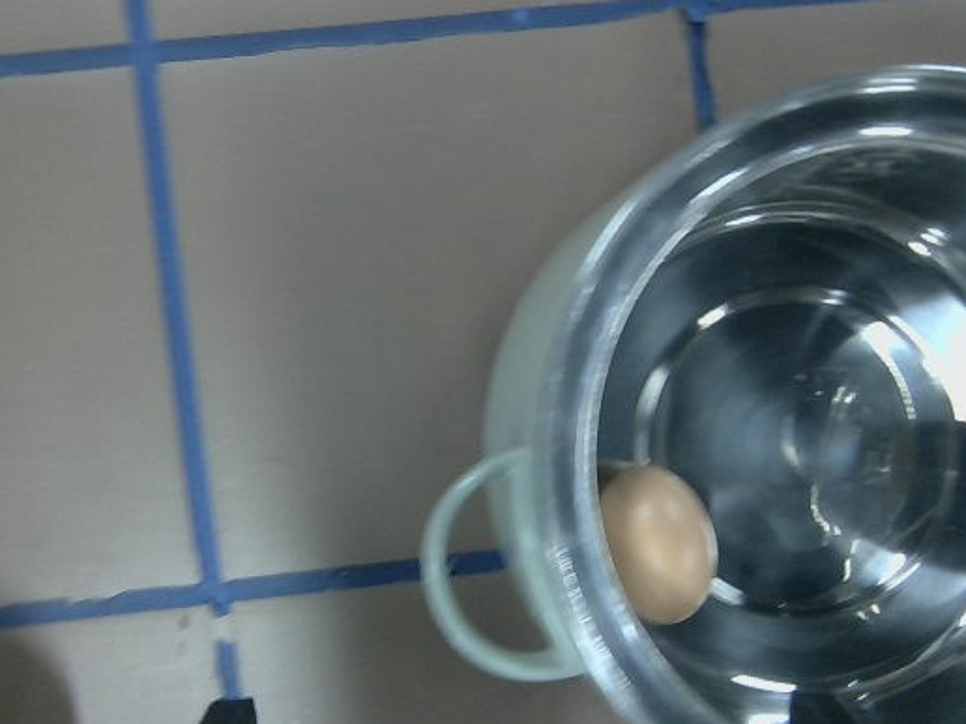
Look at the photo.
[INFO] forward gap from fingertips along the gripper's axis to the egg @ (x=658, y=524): 154 millimeters
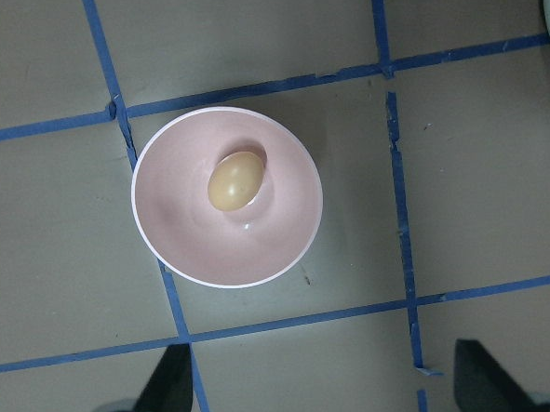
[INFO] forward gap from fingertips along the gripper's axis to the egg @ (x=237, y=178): 209 millimeters
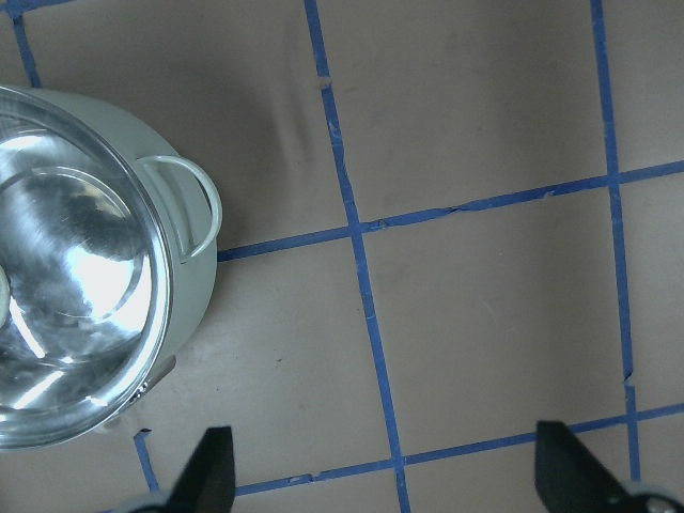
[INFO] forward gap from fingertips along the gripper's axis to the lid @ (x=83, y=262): 256 millimeters
